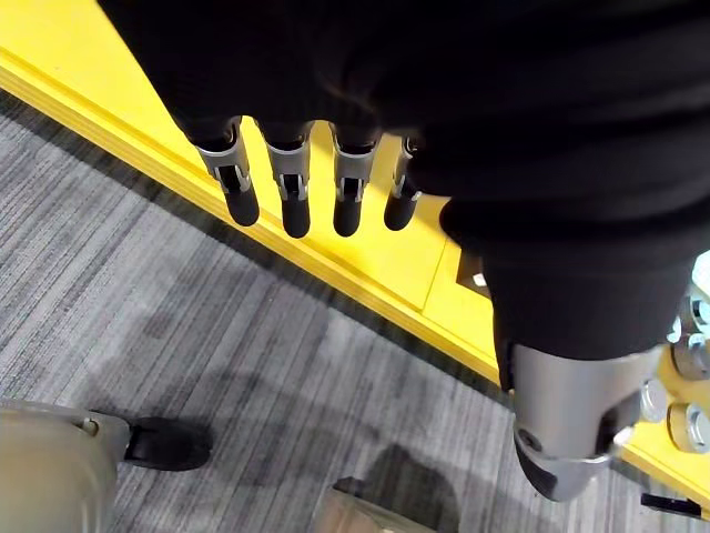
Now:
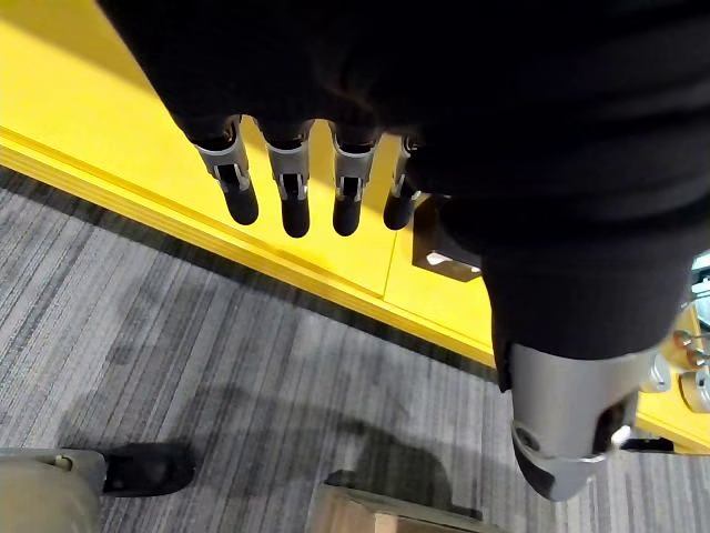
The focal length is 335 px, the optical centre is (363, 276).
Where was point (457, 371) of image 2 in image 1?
[482, 397]
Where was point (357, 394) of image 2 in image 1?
[378, 404]
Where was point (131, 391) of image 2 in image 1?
[162, 365]
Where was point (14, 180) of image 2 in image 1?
[83, 148]
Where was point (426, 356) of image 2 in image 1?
[453, 377]
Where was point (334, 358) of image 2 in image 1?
[359, 364]
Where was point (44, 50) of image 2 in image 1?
hidden
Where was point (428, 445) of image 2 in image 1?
[442, 468]
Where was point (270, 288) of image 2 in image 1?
[306, 284]
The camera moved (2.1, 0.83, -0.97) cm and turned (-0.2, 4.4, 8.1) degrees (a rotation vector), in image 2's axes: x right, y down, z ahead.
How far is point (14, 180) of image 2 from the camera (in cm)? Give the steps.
Match in image 1: (83, 148)
Lens distortion: small
Corrected for the turn = (83, 148) rotated by (0.2, -4.4, -8.1) degrees = (19, 183)
Parallax in x = 19 - 14 = 5 px, too small to triangulate
Depth ≈ 48.7 cm
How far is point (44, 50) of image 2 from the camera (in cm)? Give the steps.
Match in image 1: hidden, so can't triangulate
Depth ≈ 35.1 cm
